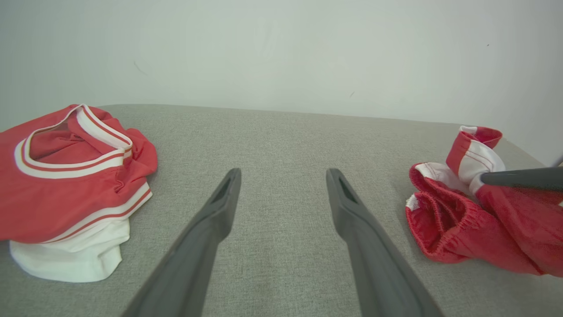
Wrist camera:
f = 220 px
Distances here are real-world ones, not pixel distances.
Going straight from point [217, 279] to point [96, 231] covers 116 mm.
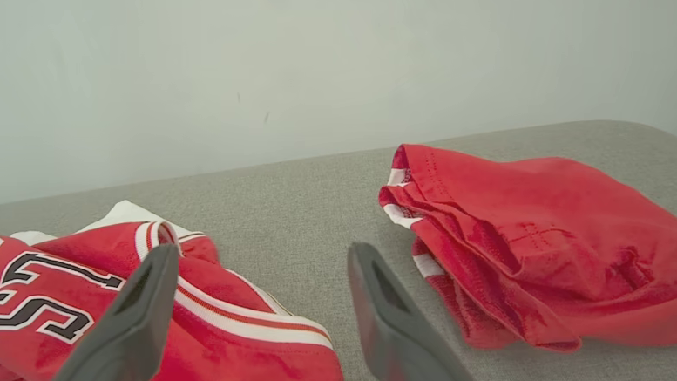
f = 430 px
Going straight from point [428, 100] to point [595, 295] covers 417 mm.
